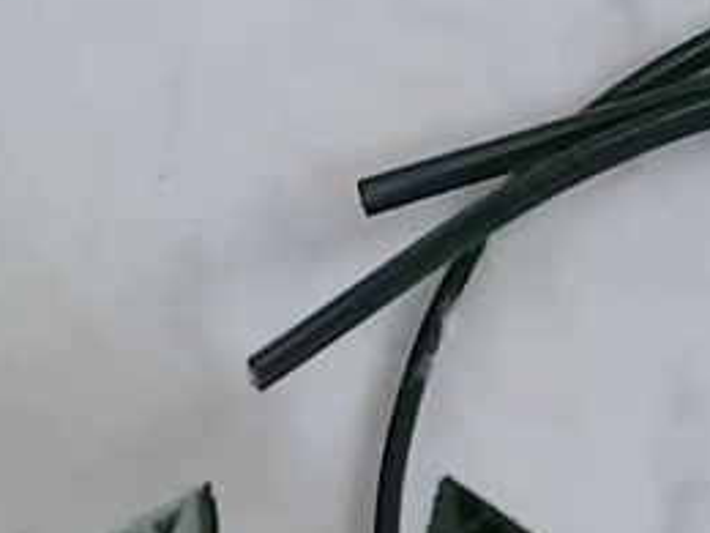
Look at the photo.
### What is the distance between the camera and the spot at [686, 474]?
The camera is 16.7 cm from the spot at [686, 474].

### Depth reading at the spot at [550, 321]?
17.2 cm.

### How far does the spot at [195, 375] lie from the point of view of this shot?
17.6 cm.

### please estimate depth for the spot at [561, 121]
I'd say 17.0 cm.

### the depth at the spot at [86, 304]?
Somewhere near 18.0 cm.

### Range to the spot at [326, 192]?
Estimated at 17.9 cm.

### Depth of the spot at [326, 75] from the viewer?
The camera is 18.2 cm from the spot at [326, 75].

